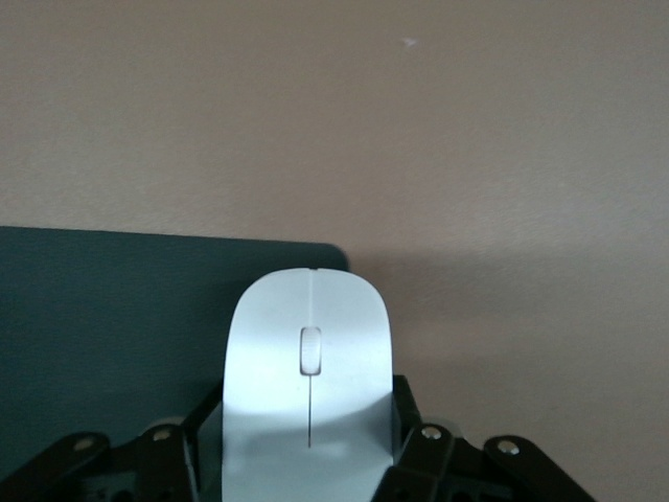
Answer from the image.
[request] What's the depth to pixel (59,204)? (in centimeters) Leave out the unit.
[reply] 17.3
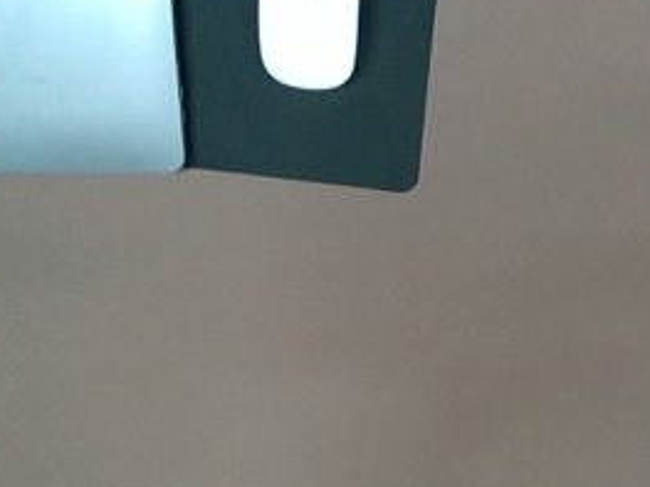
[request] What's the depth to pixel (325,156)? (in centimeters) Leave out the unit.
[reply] 60.6
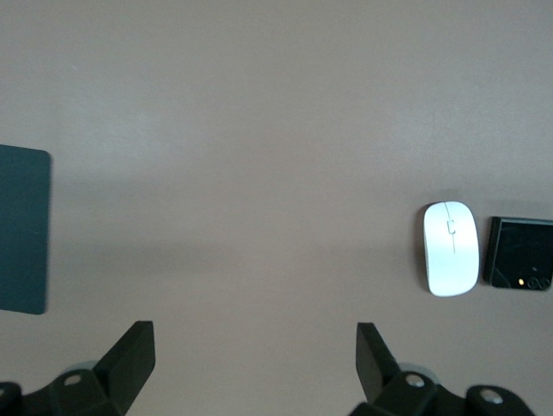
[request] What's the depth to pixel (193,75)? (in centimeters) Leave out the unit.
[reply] 38.8
